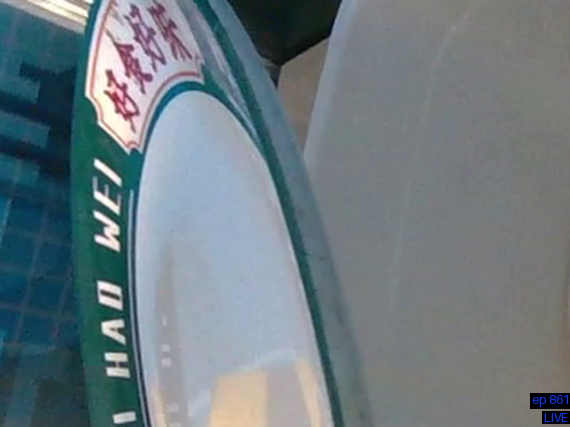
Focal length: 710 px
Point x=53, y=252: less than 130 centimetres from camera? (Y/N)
Y
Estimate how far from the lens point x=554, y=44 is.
32.5 centimetres
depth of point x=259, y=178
12.9 centimetres
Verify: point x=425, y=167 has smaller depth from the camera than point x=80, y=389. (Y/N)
Y
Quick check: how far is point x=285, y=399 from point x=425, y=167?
20.3 centimetres
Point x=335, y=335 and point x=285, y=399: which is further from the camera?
point x=285, y=399
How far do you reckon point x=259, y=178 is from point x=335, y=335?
6.2 centimetres
